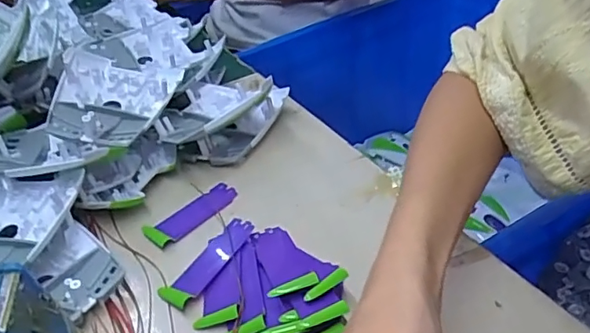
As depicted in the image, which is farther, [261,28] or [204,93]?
[261,28]

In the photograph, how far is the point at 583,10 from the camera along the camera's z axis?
0.296 metres

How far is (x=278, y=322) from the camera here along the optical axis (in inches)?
12.64

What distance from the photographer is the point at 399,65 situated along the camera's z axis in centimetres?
90.1

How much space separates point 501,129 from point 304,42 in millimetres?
479

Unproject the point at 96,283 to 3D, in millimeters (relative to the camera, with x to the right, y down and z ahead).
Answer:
(-135, 79, 364)

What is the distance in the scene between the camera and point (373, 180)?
0.426m

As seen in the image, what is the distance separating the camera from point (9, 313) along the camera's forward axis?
0.245 meters

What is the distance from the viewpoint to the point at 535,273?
1.562ft

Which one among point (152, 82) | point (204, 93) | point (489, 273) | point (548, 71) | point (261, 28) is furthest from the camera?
point (261, 28)

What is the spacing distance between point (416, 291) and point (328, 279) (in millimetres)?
91

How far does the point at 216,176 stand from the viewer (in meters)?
0.460

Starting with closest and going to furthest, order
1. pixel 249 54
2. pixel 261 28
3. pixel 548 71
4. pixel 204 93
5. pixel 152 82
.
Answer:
pixel 548 71, pixel 152 82, pixel 204 93, pixel 249 54, pixel 261 28

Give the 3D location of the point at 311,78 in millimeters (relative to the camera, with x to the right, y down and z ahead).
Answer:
(26, -136, 836)

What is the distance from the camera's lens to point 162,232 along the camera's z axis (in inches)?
16.03

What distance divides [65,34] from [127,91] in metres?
0.201

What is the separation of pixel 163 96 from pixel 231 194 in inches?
4.13

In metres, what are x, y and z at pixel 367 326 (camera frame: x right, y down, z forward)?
(0.032, 0.070, 0.235)

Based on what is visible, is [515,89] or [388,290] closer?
[388,290]

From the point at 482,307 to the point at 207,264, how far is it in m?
0.182

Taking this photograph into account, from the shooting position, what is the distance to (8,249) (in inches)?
14.57

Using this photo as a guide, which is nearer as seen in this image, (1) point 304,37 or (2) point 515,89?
(2) point 515,89

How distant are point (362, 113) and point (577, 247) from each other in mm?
505
